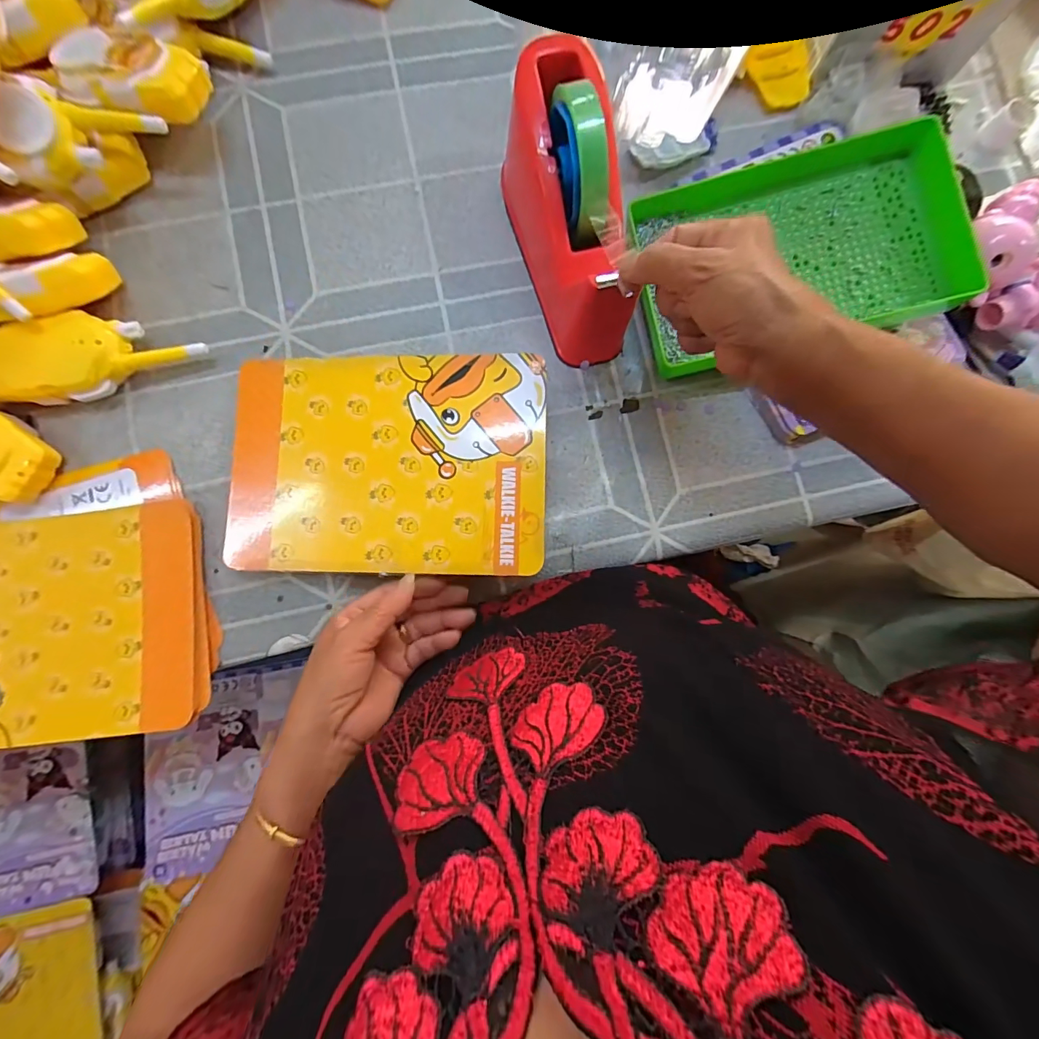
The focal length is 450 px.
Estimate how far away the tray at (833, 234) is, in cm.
37.1
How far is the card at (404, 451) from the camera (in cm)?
34.4
